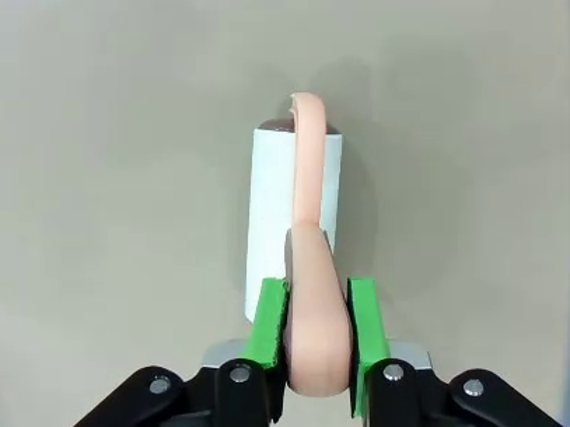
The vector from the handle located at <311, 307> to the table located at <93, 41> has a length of 25.2 cm.
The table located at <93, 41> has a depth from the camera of 29.9 cm.
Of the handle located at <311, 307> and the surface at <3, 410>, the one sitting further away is the surface at <3, 410>.
